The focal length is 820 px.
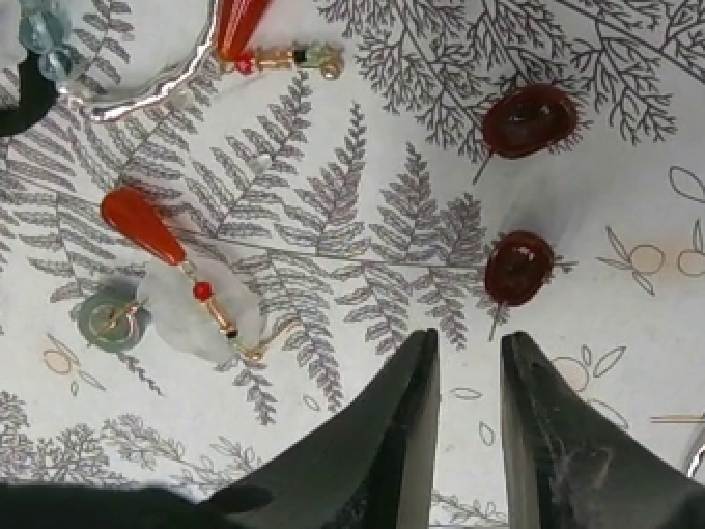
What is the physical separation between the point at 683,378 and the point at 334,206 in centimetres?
8.2

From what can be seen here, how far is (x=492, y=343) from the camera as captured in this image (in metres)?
0.175

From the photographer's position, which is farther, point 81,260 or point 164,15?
point 81,260

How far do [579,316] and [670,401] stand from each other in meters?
0.029

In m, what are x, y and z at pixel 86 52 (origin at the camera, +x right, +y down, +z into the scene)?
(-0.052, -0.042, 0.170)

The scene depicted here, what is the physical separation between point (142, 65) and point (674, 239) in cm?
11.0

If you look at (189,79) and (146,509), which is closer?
(146,509)

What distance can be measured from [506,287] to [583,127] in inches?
1.40

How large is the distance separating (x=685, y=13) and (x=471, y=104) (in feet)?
0.135

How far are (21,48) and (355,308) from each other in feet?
0.273

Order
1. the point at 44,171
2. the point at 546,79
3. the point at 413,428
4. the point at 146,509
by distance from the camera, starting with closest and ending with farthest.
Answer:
the point at 146,509 < the point at 413,428 < the point at 546,79 < the point at 44,171

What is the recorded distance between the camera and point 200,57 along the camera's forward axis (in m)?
0.157

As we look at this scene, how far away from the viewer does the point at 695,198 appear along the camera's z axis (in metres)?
0.145

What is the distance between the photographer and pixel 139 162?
0.589 ft

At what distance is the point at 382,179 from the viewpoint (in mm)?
163

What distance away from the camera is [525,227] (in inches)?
6.26

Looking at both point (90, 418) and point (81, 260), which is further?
point (90, 418)

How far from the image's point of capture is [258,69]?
0.513ft

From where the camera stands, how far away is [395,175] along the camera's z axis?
0.531ft

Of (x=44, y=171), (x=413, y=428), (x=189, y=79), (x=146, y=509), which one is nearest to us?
(x=146, y=509)

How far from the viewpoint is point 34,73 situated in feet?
0.562

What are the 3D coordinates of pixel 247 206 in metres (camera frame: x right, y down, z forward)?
(-0.022, -0.012, 0.177)

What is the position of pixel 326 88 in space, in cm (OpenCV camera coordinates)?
(-0.5, -3.4, 15.7)
